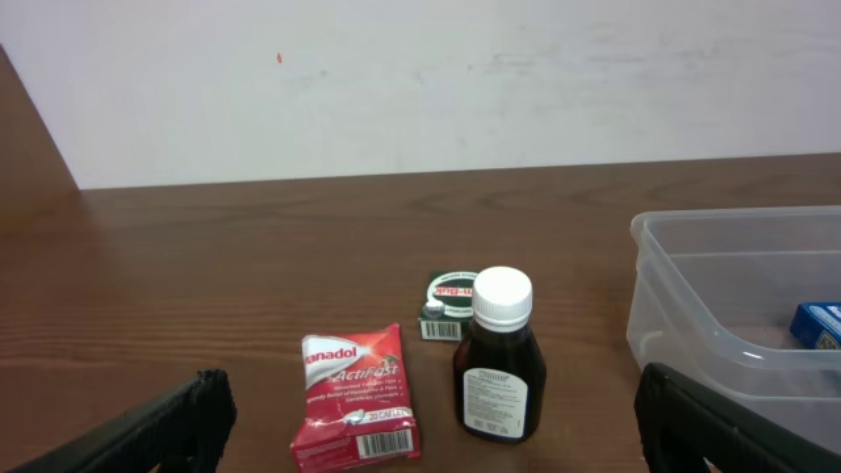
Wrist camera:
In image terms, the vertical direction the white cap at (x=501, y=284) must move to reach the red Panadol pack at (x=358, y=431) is down.
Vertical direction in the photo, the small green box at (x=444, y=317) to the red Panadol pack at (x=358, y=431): down.
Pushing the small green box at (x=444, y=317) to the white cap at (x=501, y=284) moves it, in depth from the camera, closer
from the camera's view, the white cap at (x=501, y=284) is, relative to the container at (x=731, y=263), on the left.
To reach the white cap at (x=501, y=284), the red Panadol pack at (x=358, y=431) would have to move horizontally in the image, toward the right.
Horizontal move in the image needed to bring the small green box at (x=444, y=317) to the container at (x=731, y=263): right.
